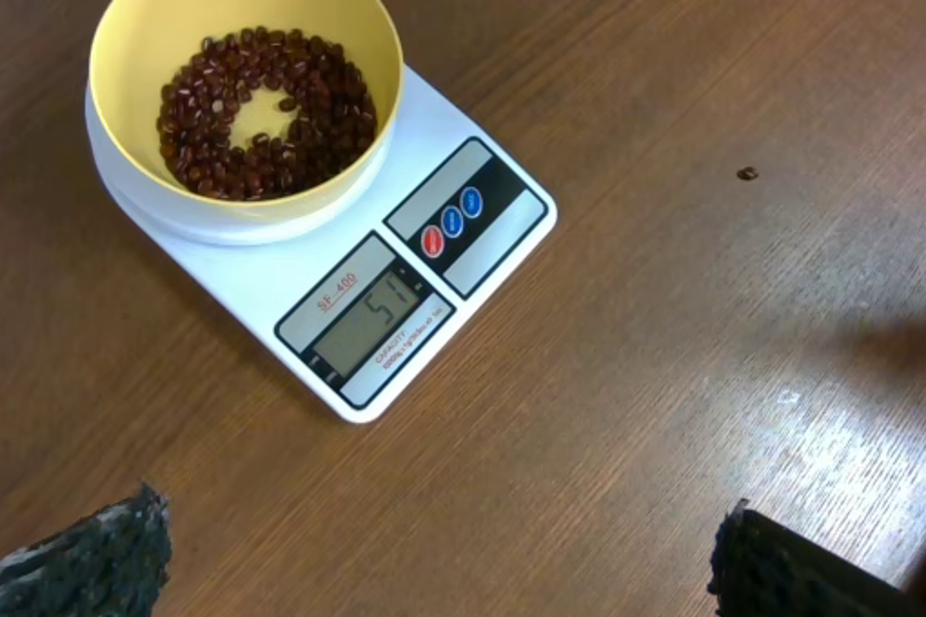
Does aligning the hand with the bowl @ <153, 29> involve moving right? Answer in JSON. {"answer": false}
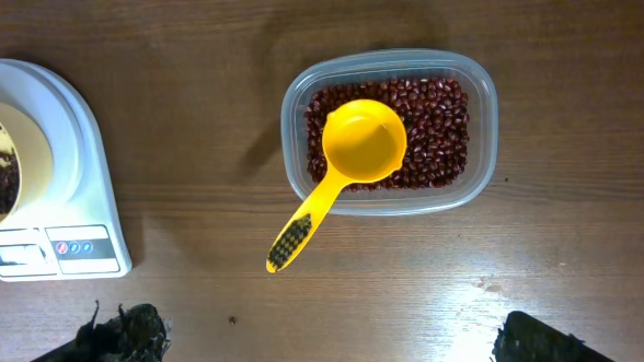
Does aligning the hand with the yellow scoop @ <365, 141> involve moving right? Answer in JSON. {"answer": true}
